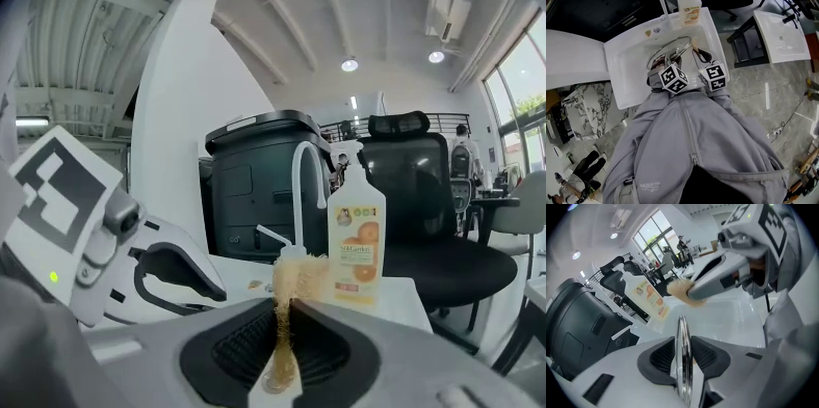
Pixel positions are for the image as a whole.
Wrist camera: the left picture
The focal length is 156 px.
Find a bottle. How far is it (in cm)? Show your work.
Pixel: (358, 238)
Edge pixels: (327, 226), (385, 226)
Size in the image = 385 - 327 = 58 px
Real size: about 9.5 cm
Distance = focal length * real size / size in the image = 156 * 9.5 / 58 = 25.6 cm
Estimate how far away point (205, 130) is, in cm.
153.7
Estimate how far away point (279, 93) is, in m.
5.084
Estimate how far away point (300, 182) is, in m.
0.578
